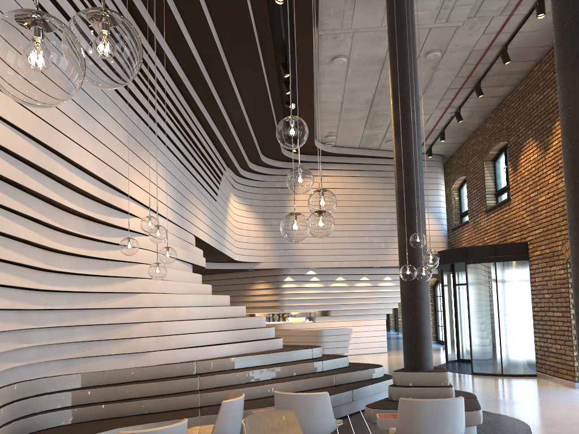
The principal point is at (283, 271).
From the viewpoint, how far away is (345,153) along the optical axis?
566 inches

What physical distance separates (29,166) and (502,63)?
9081mm

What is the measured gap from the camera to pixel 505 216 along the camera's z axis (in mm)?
11515

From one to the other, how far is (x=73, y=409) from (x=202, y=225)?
469cm

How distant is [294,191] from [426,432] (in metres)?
2.46

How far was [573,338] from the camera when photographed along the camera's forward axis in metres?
8.73

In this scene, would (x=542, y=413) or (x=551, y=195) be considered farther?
(x=551, y=195)

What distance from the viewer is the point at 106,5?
537 cm

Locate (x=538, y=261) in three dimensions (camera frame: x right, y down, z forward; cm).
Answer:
(507, -19, 991)

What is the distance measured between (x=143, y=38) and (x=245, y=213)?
7.61m

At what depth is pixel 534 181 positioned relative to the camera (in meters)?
9.99

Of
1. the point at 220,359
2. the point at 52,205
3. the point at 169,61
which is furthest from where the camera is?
the point at 169,61

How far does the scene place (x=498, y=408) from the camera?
728 cm

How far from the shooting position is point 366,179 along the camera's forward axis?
14.9 metres

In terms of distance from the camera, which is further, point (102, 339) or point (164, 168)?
point (164, 168)

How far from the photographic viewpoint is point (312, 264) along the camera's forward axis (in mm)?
14419

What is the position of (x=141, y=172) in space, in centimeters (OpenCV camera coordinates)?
(-172, -119, 603)

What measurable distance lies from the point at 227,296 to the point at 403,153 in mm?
3461

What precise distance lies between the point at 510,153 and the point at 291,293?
6885mm

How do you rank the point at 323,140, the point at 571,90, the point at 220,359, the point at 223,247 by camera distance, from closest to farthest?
1. the point at 571,90
2. the point at 220,359
3. the point at 223,247
4. the point at 323,140

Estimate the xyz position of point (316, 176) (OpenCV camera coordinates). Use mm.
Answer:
(974, -2768, 14622)

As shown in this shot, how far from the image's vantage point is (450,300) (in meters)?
13.3

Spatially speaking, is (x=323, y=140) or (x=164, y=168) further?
(x=323, y=140)
